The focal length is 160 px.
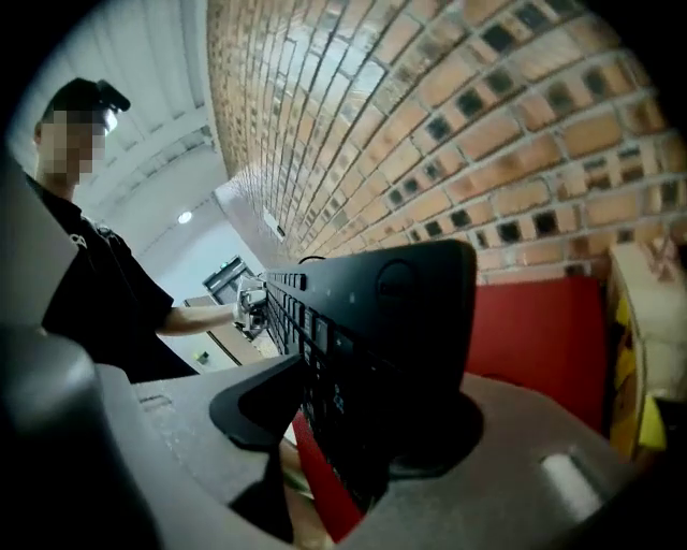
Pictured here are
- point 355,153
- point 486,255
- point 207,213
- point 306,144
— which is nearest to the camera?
point 486,255

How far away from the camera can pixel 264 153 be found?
0.691m

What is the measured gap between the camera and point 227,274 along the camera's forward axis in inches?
217.53

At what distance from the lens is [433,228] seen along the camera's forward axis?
0.385m

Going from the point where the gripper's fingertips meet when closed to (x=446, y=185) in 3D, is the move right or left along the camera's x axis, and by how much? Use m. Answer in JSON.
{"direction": "right", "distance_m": 0.231}

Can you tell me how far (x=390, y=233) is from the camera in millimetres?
514

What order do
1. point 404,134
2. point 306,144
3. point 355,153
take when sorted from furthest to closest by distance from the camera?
point 306,144
point 355,153
point 404,134

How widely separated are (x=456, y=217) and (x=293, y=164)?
670 mm

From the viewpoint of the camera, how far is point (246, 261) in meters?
5.643

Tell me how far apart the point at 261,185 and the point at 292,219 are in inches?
14.92

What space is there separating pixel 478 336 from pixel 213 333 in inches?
114.78

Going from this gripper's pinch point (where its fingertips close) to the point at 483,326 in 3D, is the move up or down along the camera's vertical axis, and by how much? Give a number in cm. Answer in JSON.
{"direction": "down", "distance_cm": 5.2}

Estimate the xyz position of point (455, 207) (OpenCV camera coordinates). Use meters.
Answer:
(0.255, -0.158, 0.308)

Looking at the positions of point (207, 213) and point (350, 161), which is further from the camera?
point (207, 213)

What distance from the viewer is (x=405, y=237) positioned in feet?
1.575

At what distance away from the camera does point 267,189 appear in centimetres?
98.5

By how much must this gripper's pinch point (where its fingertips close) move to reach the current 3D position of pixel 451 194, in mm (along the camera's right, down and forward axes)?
(245, -235, 189)

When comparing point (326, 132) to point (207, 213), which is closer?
point (326, 132)

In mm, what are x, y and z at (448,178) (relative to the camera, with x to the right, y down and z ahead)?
(223, -210, 277)

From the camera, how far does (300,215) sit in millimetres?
899

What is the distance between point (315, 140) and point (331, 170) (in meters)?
0.117

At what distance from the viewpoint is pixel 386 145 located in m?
0.316

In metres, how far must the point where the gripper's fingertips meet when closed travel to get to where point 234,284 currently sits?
7.033

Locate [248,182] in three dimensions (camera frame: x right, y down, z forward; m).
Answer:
(-0.818, -0.823, 1.159)

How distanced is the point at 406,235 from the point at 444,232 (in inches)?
4.87

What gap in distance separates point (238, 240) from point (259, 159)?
571.6 centimetres
